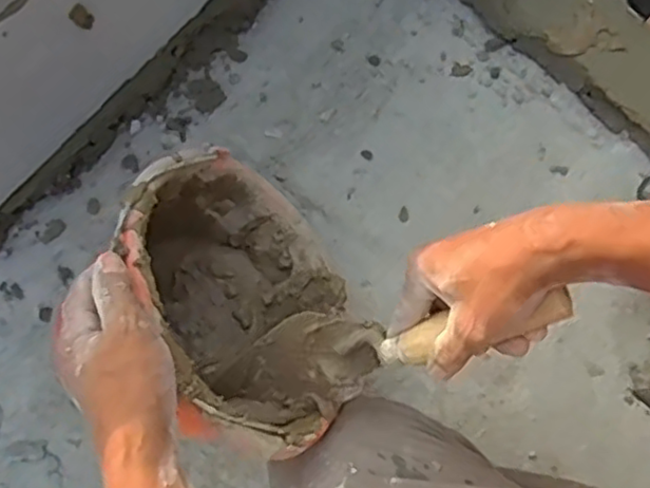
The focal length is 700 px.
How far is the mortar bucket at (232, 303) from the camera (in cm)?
56.5
